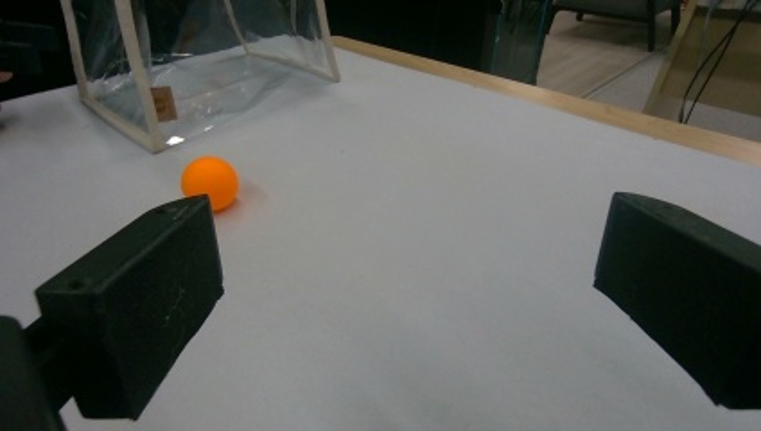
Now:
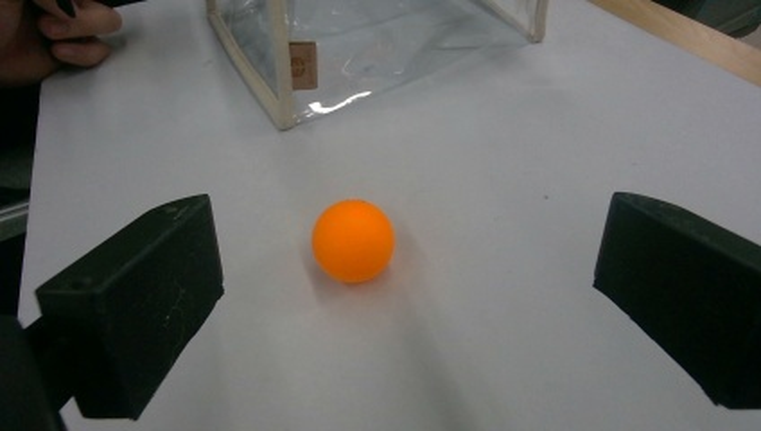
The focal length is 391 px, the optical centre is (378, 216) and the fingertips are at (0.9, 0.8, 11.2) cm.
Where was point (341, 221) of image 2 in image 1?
[198, 167]
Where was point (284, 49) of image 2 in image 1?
[147, 92]
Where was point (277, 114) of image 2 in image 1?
[149, 143]
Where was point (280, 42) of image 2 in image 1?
[143, 87]
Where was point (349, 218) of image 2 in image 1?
[203, 165]
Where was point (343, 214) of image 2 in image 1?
[199, 163]
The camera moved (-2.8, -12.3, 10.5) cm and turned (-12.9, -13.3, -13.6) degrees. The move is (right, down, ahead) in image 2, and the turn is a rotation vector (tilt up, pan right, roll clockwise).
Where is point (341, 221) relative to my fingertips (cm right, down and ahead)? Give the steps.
Same point in image 1: (198, 167)
Lens distortion: small
With the camera's turn undone = (198, 167) rotated by (12.9, 13.3, 13.6) degrees = (317, 50)
Disparity in y = 50 - 221 = -171 px
Pixels from centre = 50 - 216 = -166 px
Depth = (focal length * move down - pixels from centre * move ahead) / disparity = (391 * (-12.3) - (-166) * 10.5) / (-171) = (-4809.3 - (-1743)) / (-171) = -3066.3 / (-171) = 17.9 cm
Right of the camera = (x - centre x) * depth / focal length = (341 - 378) * 17.9 / 391 = -1.7 cm
Down from the camera = (y - centre y) * depth / focal length = (221 - 216) * 17.9 / 391 = 0.2 cm
Offset = (right, down, depth) - fingertips = (-1.7, 0.2, 17.9) - (0.9, 0.8, 11.2) = (-2.6, -0.6, 6.7) cm
Between the fingers? no
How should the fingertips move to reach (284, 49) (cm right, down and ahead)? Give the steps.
Same point in image 1: (147, 92)
Lens distortion: small
With the camera's turn undone = (147, 92) rotated by (12.9, 13.3, 13.6) degrees = (283, -39)
Disparity in y = -39 - 49 = -88 px
Pixels from centre = -39 - 216 = -255 px
Depth = (focal length * move down - pixels from centre * move ahead) / disparity = (391 * (-12.3) - (-255) * 10.5) / (-88) = (-4809.3 - (-2677.5)) / (-88) = -2131.8 / (-88) = 24.2 cm
Right of the camera = (x - centre x) * depth / focal length = (284 - 378) * 24.2 / 391 = -5.8 cm
Down from the camera = (y - centre y) * depth / focal length = (49 - 216) * 24.2 / 391 = -10.3 cm
Offset = (right, down, depth) - fingertips = (-5.8, -10.3, 24.2) - (0.9, 0.8, 11.2) = (-6.7, -11.1, 13.0) cm
Between the fingers? no
